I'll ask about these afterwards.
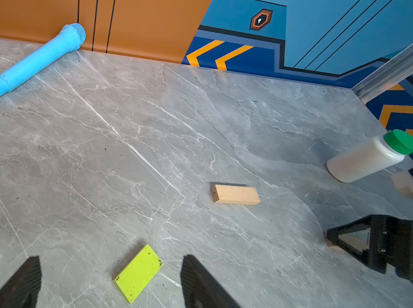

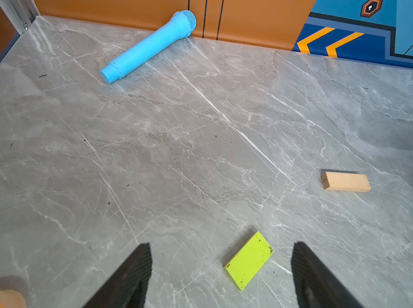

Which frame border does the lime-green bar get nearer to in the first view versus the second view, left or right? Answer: Left
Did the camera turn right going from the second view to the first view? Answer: Yes
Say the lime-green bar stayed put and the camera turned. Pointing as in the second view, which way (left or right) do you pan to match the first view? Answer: Right
